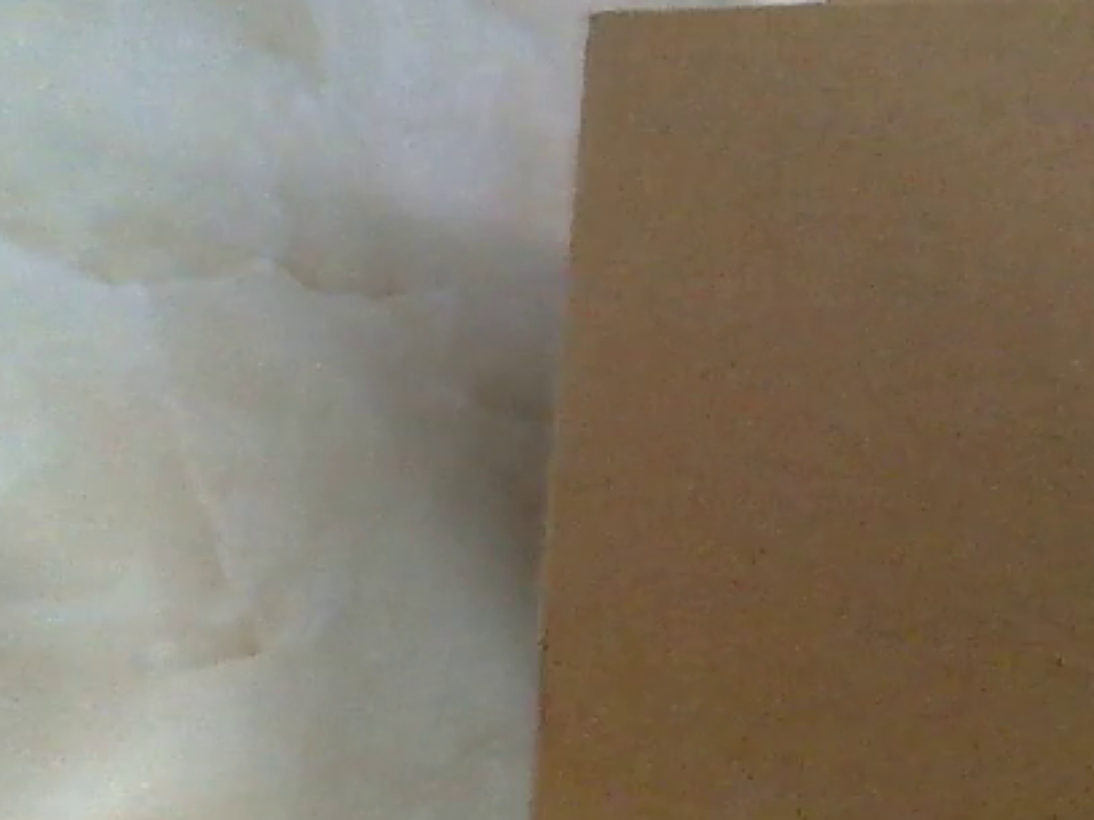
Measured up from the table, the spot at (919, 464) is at 7.7 centimetres.
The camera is 10.1 centimetres above the table.
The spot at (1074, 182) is 8.6 centimetres above the table.
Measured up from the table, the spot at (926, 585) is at 7.9 centimetres.
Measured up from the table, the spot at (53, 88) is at 0.0 centimetres.
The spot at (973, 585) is 8.2 centimetres above the table.
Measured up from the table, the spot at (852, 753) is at 7.4 centimetres.
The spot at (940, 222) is 7.7 centimetres above the table.
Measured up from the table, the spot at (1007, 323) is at 8.2 centimetres.
